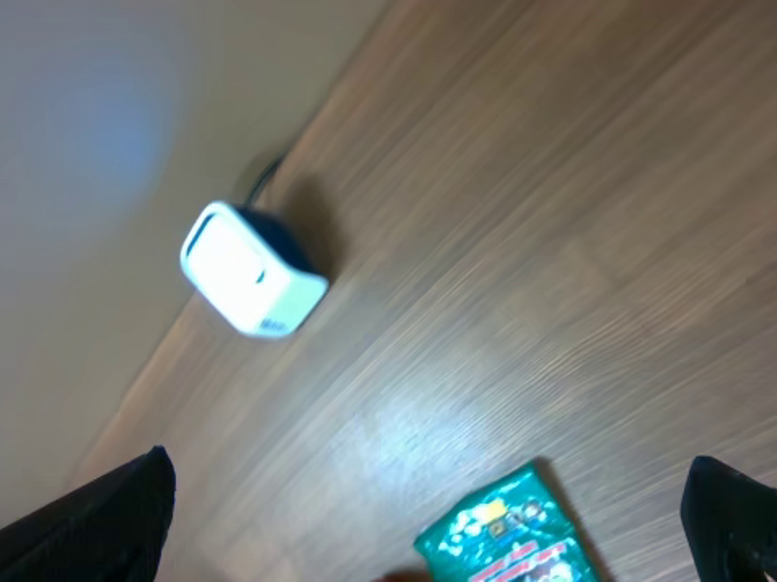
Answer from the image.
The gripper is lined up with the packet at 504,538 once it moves 57 mm right and 271 mm down.
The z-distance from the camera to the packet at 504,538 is 403 mm.
